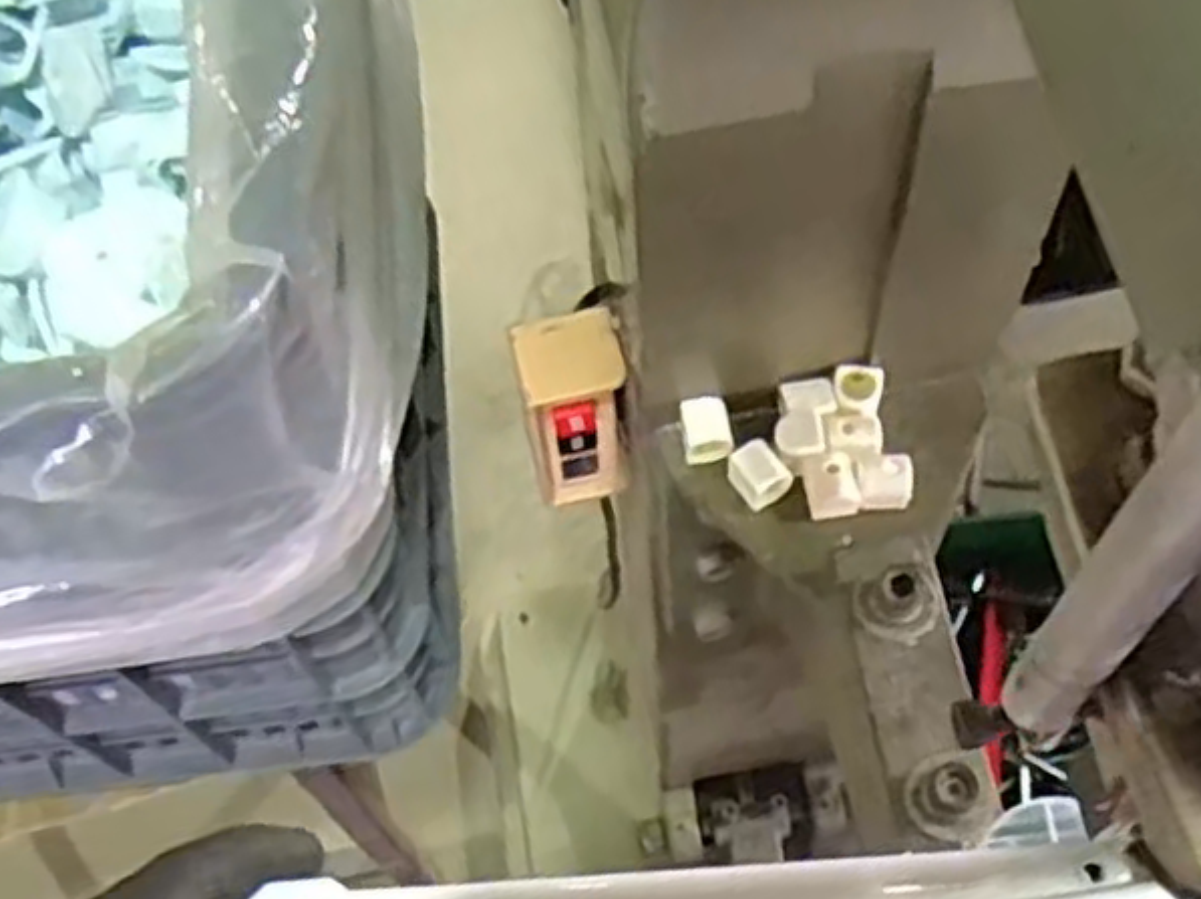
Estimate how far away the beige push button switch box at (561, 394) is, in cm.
66.2
